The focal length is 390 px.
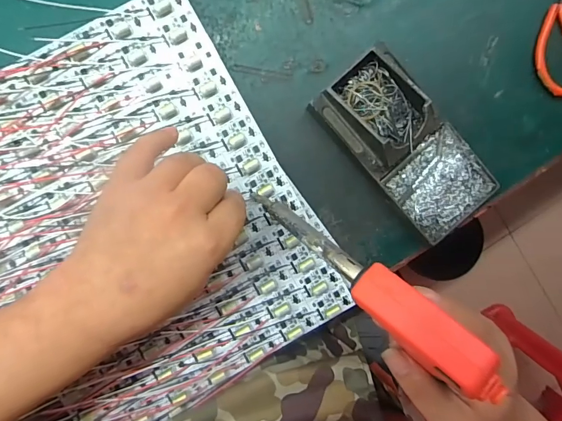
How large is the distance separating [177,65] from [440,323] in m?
0.255

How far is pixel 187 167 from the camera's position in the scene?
24.3 centimetres

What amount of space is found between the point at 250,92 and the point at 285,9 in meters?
0.073

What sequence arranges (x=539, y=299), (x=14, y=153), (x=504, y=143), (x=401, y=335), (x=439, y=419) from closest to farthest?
(x=401, y=335) < (x=439, y=419) < (x=14, y=153) < (x=504, y=143) < (x=539, y=299)

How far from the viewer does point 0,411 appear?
0.205m

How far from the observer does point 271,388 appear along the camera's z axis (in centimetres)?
31.4

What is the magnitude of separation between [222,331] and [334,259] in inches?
4.91

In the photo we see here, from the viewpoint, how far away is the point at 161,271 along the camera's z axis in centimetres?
21.4

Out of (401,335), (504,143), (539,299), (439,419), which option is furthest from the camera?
(539,299)

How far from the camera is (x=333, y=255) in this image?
9.75 inches

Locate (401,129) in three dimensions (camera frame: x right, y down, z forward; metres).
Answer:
(0.100, -0.067, 0.319)

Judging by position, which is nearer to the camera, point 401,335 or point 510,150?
point 401,335

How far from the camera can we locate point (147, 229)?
214mm

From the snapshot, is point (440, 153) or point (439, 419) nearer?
point (439, 419)

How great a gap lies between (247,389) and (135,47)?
283mm

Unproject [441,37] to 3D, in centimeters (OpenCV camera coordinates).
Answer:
(13.6, -14.8, 32.9)

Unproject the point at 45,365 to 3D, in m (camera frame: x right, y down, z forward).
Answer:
(-0.127, 0.084, 0.208)

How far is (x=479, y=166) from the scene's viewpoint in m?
0.325

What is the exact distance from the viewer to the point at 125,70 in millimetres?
293

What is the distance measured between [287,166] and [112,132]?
13.9 cm

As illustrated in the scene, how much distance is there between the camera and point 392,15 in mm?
323

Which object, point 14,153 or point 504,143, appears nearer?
point 14,153

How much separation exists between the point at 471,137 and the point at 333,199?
133mm
